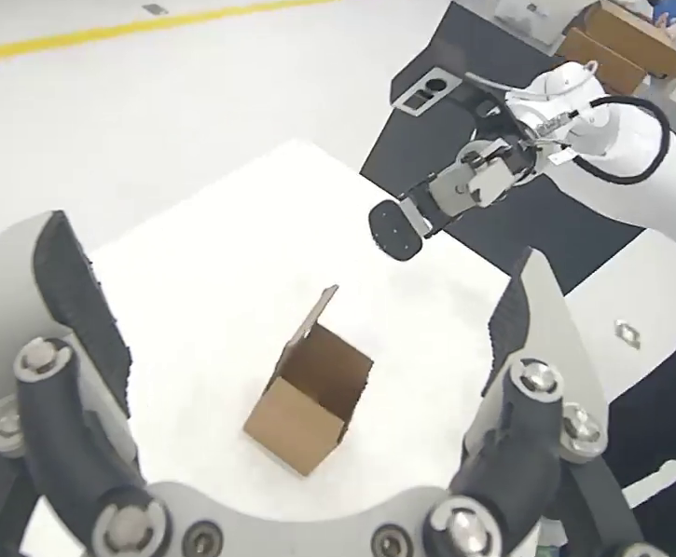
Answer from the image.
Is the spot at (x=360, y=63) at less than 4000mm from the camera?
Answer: yep
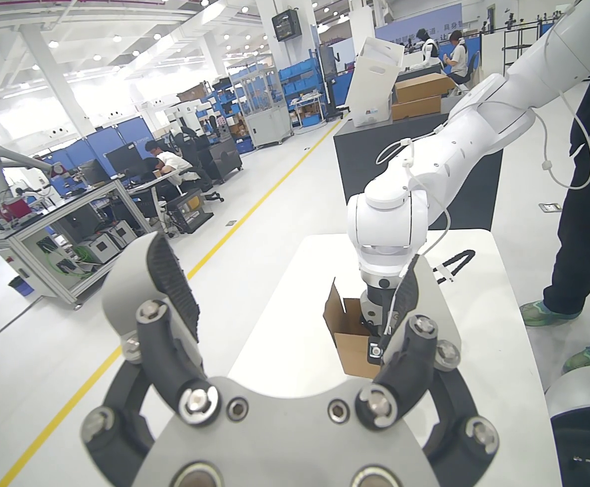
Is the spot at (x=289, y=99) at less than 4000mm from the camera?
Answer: nope
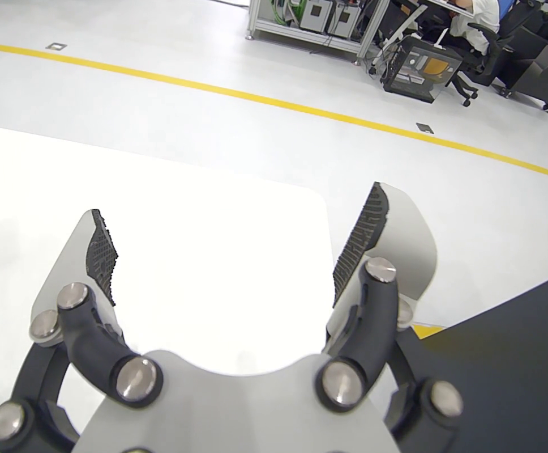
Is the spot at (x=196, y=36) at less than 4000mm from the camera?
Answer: yep
